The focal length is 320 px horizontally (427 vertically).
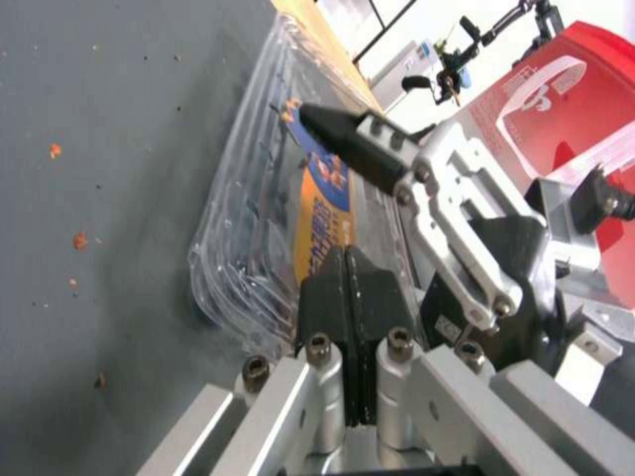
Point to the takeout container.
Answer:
(264, 199)

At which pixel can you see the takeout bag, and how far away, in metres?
(575, 86), 0.351 metres

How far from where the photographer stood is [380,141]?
13.5 cm

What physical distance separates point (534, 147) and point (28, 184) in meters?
0.428

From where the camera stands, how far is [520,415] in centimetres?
6.9

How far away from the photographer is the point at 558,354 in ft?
0.390

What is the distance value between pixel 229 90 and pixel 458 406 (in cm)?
19.5

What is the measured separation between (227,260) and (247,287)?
0.49 inches

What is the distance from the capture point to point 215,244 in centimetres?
14.2

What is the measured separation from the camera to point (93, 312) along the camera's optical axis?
0.312 ft

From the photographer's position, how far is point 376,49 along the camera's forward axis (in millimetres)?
2911

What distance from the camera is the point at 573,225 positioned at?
0.480 ft

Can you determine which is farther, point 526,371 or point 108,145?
point 108,145

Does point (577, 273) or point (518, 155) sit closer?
point (577, 273)

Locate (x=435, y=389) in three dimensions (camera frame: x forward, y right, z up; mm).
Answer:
(72, 28, -25)

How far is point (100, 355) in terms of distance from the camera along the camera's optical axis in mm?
93

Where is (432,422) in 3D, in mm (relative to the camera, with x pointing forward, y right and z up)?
(74, 28, -31)

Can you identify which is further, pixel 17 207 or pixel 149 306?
pixel 149 306

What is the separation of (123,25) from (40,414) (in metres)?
0.133
